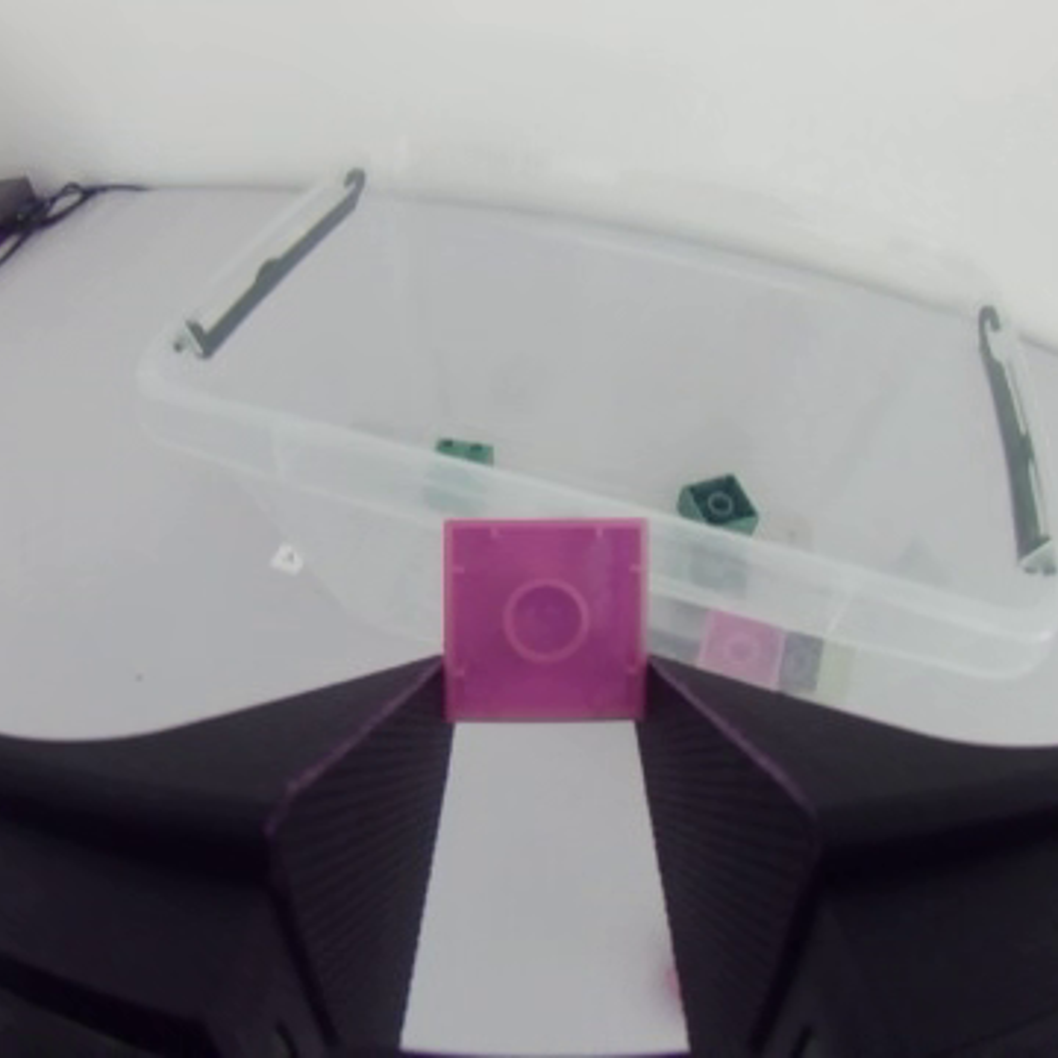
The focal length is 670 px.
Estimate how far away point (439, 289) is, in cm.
30.3
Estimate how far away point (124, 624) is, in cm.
30.9
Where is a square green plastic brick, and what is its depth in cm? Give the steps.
Location: (715, 501)
Edge pixels: (680, 491), (754, 509)
Span in pixels = sqrt((754 - 680)**2 + (509 - 491)**2) = 76 px
Real span ~ 4.1 cm
Depth = focal length * real span / span in pixels = 670 * 4.1 / 76 = 36.1 cm
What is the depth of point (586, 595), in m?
0.10
